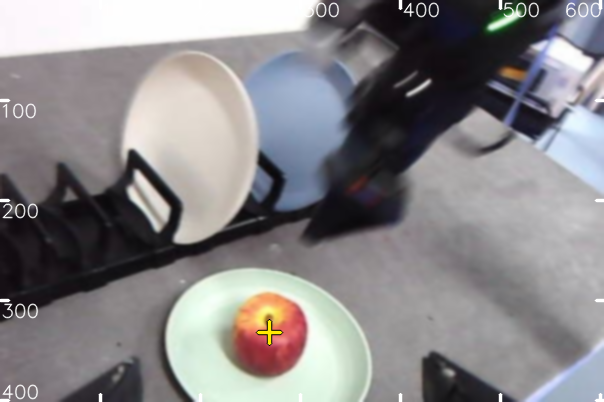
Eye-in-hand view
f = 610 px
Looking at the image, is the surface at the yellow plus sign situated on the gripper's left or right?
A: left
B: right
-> A: left
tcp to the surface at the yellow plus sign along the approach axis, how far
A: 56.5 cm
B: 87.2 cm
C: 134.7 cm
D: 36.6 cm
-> D: 36.6 cm
